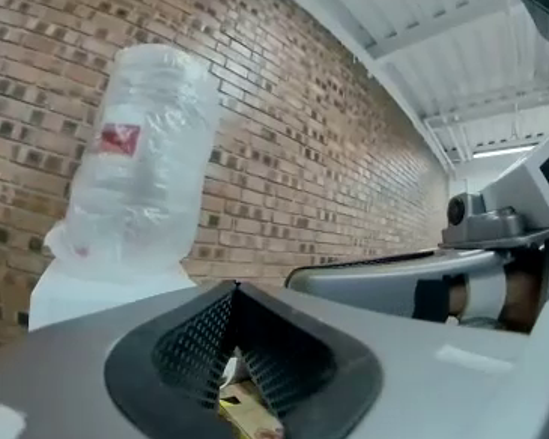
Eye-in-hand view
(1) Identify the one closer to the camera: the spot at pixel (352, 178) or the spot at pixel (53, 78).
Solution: spot at pixel (53, 78)
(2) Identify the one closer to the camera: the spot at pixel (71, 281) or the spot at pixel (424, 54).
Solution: spot at pixel (71, 281)
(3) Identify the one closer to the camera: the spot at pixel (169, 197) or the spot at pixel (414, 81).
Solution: spot at pixel (169, 197)
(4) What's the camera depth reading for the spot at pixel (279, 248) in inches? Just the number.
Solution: 40
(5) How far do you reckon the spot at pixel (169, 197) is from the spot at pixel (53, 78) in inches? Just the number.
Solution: 23
